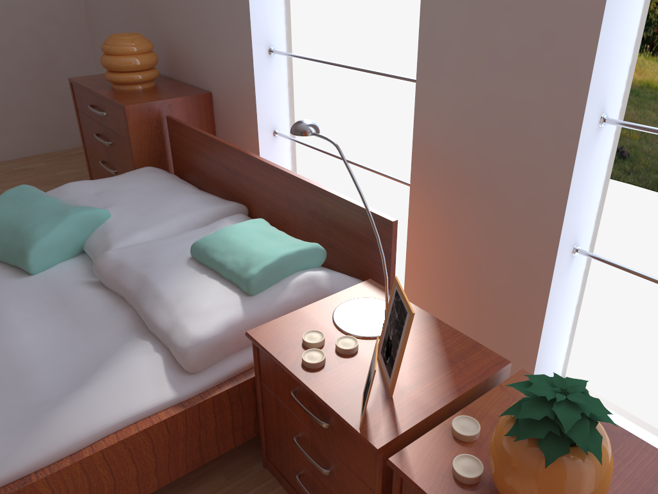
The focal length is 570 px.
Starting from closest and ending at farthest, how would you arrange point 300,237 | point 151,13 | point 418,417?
point 418,417, point 300,237, point 151,13

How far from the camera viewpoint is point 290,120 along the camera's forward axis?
97.5 inches

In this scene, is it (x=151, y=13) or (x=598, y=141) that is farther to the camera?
(x=151, y=13)

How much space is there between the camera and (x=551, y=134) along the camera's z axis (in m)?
1.33

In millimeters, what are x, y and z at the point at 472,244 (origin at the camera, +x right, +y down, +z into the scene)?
(409, -6, 1624)

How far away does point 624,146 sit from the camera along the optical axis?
3287 millimetres

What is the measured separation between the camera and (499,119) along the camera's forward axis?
1.43 metres

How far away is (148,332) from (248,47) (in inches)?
50.7

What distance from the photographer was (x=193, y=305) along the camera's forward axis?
144cm

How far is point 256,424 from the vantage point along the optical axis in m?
1.43

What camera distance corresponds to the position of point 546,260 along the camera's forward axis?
56.8 inches

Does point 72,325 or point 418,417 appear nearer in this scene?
point 418,417

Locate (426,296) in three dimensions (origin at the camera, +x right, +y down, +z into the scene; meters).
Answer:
(0.32, 0.16, 1.85)

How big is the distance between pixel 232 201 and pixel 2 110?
7.61 ft

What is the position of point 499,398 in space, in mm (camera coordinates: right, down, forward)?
(324, 287, 1083)

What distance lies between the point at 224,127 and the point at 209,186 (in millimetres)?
421

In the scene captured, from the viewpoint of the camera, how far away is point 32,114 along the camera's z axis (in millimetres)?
3737

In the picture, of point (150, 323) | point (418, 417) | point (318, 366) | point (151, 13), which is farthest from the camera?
point (151, 13)

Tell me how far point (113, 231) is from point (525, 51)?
1349 millimetres

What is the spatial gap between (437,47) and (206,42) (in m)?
1.36

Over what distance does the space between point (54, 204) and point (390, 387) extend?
1.42m

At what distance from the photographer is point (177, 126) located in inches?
95.5

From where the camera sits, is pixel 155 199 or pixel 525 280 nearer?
pixel 525 280
